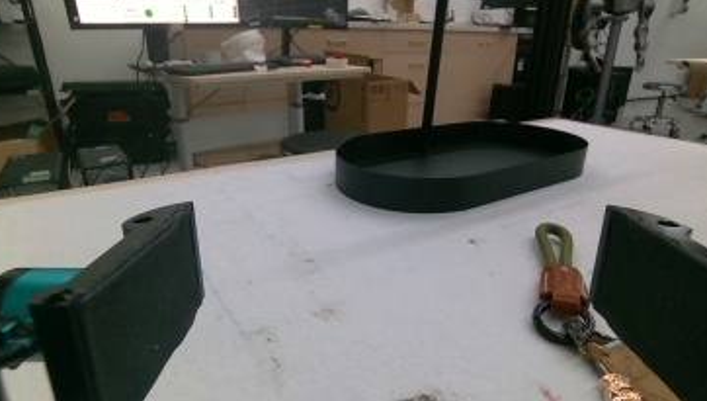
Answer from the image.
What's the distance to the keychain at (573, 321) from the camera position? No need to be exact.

approximately 0.20 m

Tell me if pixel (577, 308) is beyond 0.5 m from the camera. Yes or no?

no

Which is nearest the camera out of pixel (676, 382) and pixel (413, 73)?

pixel (676, 382)

